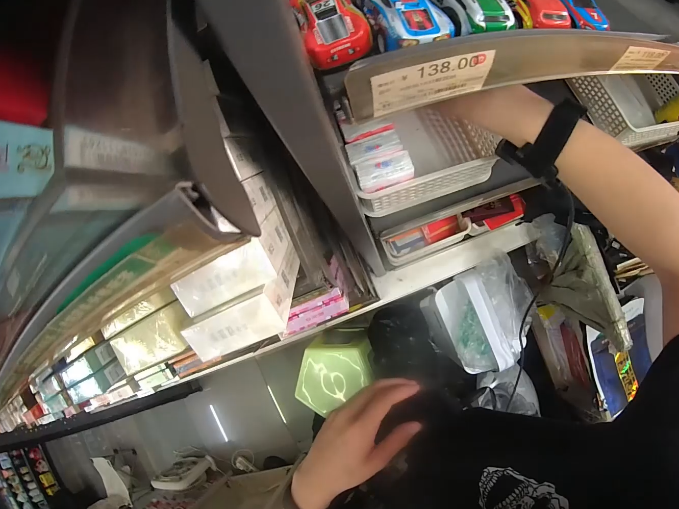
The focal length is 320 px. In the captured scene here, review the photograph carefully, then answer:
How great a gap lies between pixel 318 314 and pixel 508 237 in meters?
0.539

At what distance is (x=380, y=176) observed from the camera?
283 mm

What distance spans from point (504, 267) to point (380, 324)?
0.651 m

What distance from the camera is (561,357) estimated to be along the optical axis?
2.744 ft

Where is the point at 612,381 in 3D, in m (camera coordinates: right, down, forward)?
(0.602, 0.297, 0.469)

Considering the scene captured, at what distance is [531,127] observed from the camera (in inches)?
7.38

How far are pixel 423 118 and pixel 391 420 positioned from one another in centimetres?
130.5

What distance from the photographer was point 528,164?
0.687ft

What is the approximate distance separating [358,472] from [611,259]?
0.523 meters

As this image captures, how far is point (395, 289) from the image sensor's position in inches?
25.37

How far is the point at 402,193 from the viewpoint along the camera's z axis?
0.317 m

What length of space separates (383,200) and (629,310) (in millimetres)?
619

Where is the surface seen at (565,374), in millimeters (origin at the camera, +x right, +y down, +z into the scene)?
(761, 427, 826)

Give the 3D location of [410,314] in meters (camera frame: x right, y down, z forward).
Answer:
(0.257, 0.220, 1.117)

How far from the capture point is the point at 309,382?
3.176 ft

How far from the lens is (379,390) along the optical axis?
0.278 metres

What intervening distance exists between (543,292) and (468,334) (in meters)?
0.237

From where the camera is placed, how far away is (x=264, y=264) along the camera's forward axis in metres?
0.131
